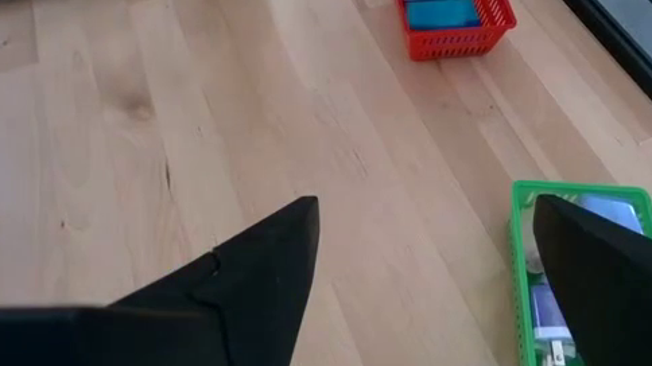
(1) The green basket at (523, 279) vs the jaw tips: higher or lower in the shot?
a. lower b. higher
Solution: a. lower
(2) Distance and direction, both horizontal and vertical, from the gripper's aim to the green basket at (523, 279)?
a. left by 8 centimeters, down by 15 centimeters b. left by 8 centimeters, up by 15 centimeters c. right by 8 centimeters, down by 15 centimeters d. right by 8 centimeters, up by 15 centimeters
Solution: c. right by 8 centimeters, down by 15 centimeters
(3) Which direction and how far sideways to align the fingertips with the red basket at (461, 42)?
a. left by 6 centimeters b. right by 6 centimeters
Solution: b. right by 6 centimeters
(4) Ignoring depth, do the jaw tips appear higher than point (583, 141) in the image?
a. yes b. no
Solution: b. no
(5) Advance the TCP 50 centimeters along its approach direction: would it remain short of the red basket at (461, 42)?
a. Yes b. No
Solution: b. No
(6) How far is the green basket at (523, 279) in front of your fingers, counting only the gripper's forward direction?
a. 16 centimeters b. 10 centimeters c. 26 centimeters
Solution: a. 16 centimeters
